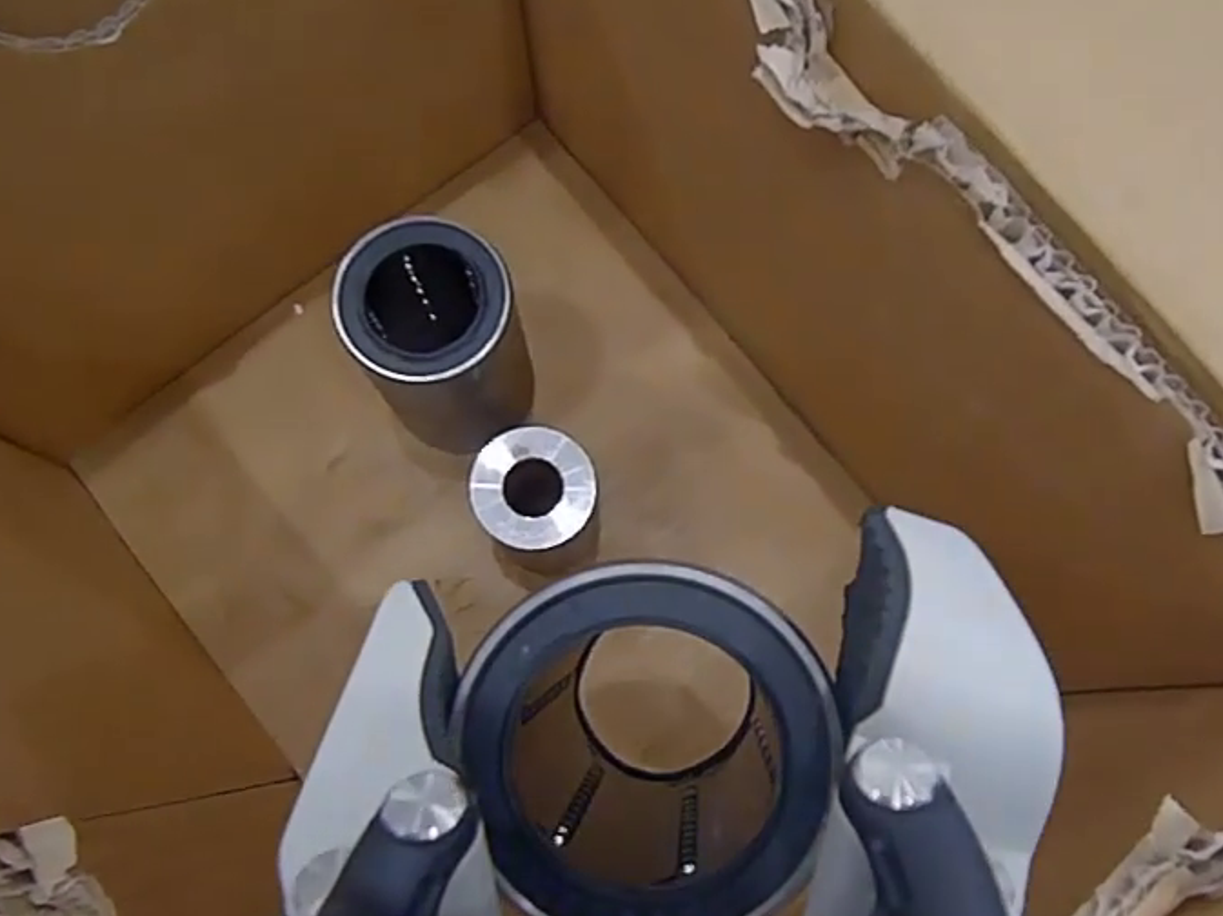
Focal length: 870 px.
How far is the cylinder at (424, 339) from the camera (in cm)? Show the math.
Actual size ≈ 4.7 cm
Endpoints: (367, 374), (511, 288)
Apparent size = √((511 - 367)² + (374 - 288)²) = 168 px
Depth = focal length · actual size / apparent size = 870 · 4.7 / 168 = 24.3 cm
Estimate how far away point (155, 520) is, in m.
0.301
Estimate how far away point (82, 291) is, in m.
0.250
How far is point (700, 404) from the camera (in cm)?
31.6
